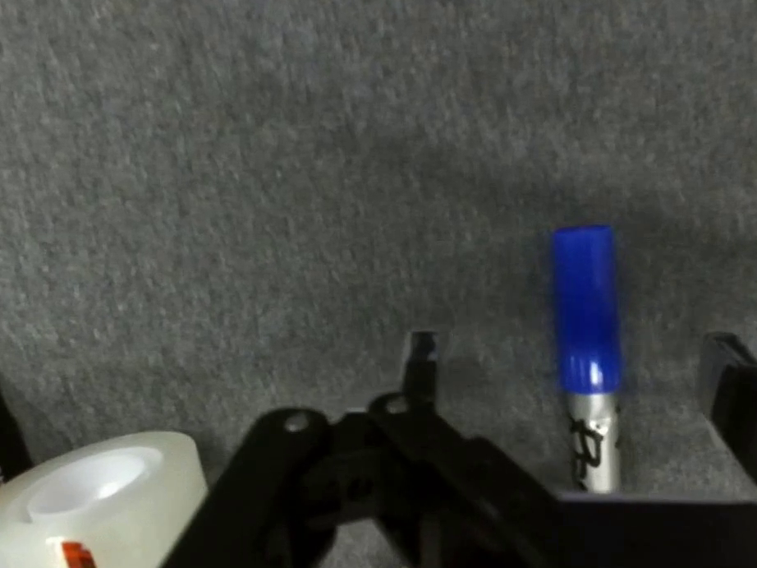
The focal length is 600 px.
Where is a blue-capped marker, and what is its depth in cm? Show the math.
Position in the image: (584, 245)
Endpoints: (558, 361), (621, 357)
Size in the image = √((621 − 558)² + (361 − 357)²) = 63 px
Actual size ≈ 1.7 cm
Depth = focal length × actual size / size in the image = 600 × 1.7 / 63 = 16.2 cm
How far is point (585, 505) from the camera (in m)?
0.091
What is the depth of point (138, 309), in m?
0.174
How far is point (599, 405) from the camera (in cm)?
16.9
